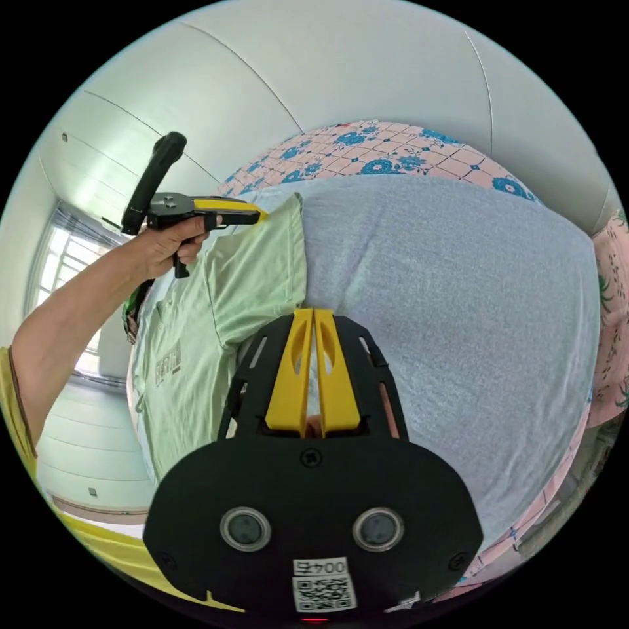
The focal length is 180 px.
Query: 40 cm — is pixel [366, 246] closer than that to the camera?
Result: yes
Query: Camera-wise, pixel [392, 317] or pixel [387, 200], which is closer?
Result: pixel [392, 317]
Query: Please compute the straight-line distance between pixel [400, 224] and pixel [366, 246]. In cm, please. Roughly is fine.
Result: 5
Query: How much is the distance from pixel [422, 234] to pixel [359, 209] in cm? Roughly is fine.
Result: 9
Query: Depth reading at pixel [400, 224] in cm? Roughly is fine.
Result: 18
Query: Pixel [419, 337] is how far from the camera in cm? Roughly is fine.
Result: 14
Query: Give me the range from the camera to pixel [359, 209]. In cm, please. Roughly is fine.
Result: 21
